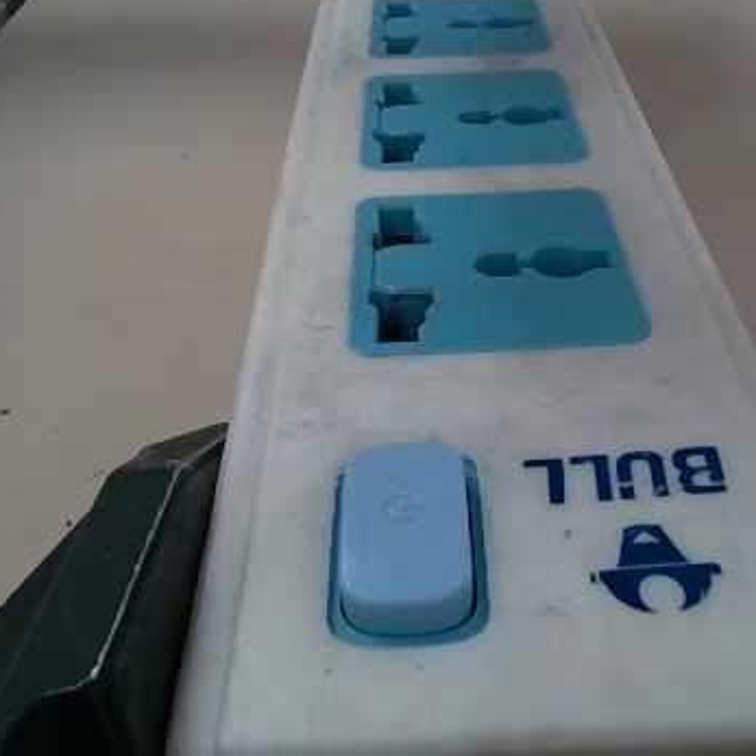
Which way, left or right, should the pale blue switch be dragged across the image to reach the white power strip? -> Right.
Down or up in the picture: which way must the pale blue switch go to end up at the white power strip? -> Up.
